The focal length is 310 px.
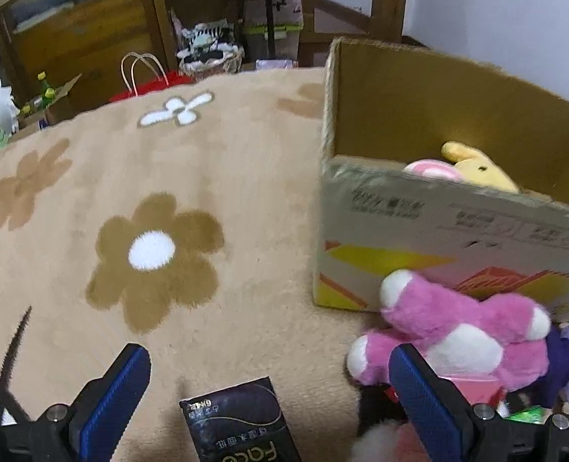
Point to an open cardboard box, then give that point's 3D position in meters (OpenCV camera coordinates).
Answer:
[476, 234], at (0.076, 0.000, 0.106)

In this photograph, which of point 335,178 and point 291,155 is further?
point 291,155

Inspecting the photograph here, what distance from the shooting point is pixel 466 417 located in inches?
2.41

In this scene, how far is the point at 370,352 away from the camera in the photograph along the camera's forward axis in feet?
0.451

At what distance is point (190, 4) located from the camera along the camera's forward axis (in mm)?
1095

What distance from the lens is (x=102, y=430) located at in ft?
0.197

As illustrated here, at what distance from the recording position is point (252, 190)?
24.8cm

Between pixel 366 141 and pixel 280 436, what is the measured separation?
0.727 ft

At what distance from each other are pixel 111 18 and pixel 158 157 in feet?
3.932

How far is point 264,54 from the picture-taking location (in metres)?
1.256

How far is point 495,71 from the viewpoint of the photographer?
0.166 meters

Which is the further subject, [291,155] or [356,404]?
[291,155]

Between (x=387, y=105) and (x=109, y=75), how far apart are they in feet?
4.504

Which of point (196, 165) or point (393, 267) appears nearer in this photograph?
point (393, 267)

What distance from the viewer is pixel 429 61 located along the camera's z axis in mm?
178

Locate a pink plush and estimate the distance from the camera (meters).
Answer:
(461, 335), 0.121 meters

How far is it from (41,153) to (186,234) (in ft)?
0.974

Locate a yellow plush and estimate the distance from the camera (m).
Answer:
[481, 166], 0.193 m

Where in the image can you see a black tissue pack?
[247, 445]

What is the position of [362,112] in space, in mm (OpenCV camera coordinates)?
(60, -92, 224)

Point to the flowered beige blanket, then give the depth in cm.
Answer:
[154,214], 23.5 cm

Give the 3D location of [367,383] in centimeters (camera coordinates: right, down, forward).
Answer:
(4.3, 7.5, 13.9)
